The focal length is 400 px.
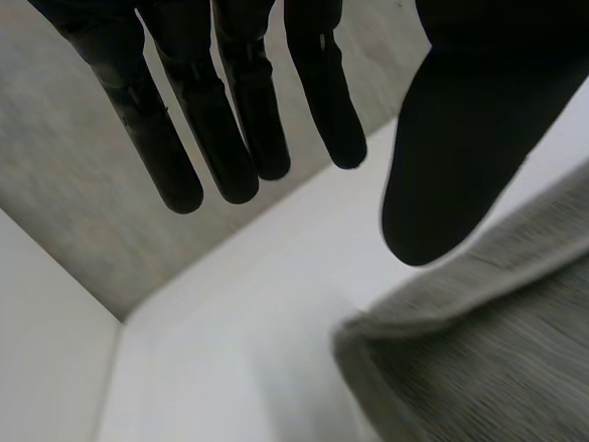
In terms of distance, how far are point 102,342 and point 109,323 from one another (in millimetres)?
53

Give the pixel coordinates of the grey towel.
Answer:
(506, 370)

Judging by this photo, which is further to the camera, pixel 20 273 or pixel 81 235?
pixel 81 235

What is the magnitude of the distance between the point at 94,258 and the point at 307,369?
0.435 metres

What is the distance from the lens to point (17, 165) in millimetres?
551

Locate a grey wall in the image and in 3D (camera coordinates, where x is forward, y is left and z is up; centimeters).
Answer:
(54, 196), at (57.5, 34.4, 3.5)

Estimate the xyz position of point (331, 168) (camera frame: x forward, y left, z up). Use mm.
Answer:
(653, -62, 87)

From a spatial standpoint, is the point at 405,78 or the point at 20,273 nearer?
the point at 20,273

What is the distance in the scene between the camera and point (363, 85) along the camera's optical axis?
0.655 metres

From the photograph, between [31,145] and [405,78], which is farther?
[405,78]

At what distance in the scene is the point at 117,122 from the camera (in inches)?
22.43

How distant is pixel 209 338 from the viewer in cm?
44.2

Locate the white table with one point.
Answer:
(225,379)

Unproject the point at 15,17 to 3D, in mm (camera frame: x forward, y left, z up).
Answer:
(507, 353, 258)

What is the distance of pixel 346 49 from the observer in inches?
24.87

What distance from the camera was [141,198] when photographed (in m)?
0.608

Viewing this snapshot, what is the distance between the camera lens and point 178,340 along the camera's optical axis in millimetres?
477

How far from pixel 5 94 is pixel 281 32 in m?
0.385

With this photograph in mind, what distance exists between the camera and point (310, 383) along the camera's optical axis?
0.309 metres

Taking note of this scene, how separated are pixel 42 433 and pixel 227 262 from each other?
0.289 m
